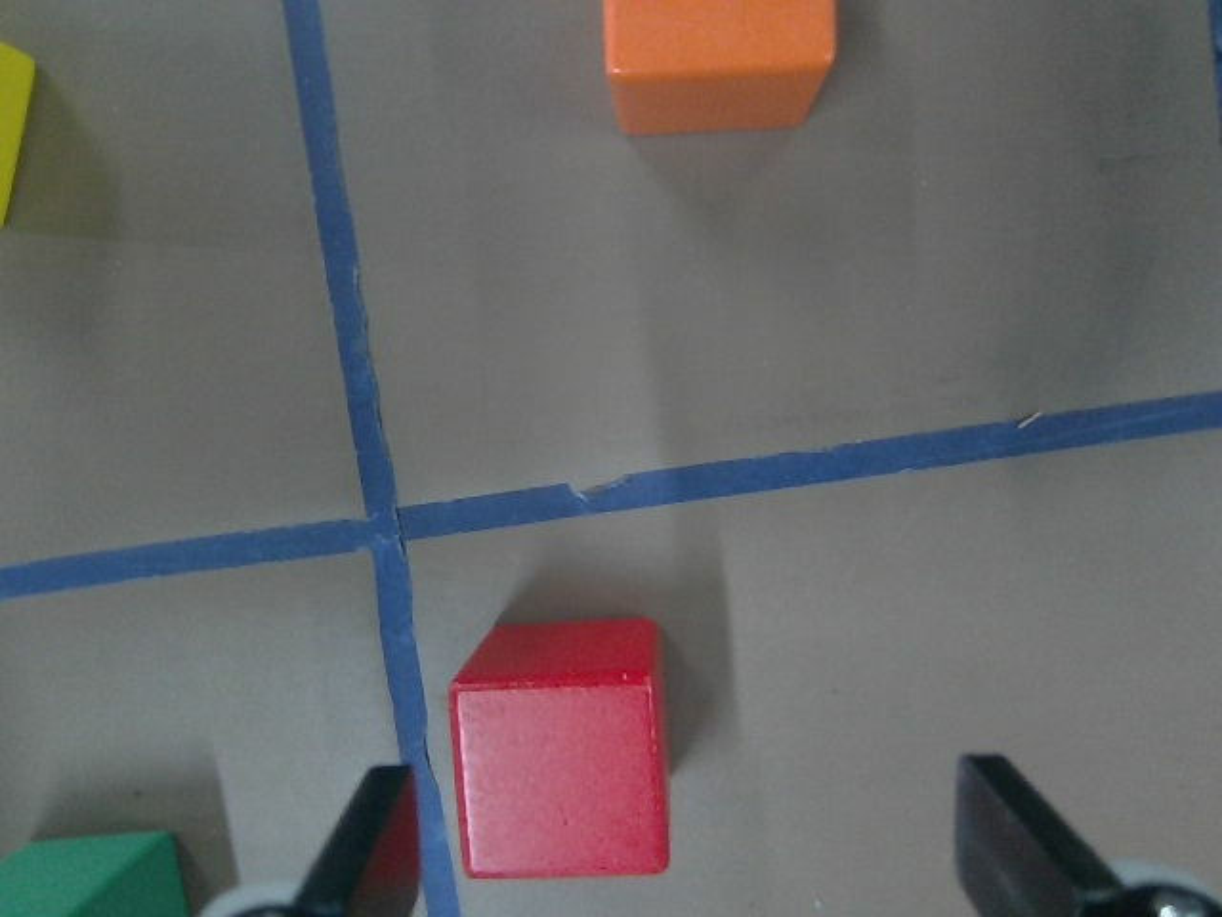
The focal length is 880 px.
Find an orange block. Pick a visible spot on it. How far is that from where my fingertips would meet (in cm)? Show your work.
Where the fingertips would meet: pixel (682, 784), depth ≈ 16.0 cm
Orange block: pixel (694, 65), depth ≈ 19.1 cm
Ahead = object depth - fingertip depth = 19.1 - 16.0 = 3.1 cm
Right of the fingertips ≈ 0.5 cm
Down from the fingertips ≈ -14.4 cm
Total distance = √(ahead² + right² + down²) = √(3.1² + 0.5² + (-14.4)²) = 14.7 cm
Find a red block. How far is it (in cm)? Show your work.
Pixel: (558, 717)
Edges: (553, 623), (566, 876)
Apparent span = √((566 - 553)² + (876 - 623)²) = 253 px
True span ≈ 6.5 cm
Depth = focal length × true span / apparent span = 880 × 6.5 / 253 = 22.6 cm
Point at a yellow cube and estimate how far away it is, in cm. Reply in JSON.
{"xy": [14, 65], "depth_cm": 23.6}
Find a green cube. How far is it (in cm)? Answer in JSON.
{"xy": [117, 874], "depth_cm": 24.1}
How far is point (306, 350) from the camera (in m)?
0.250
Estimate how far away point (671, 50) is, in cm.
19.0
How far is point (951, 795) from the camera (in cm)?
25.0
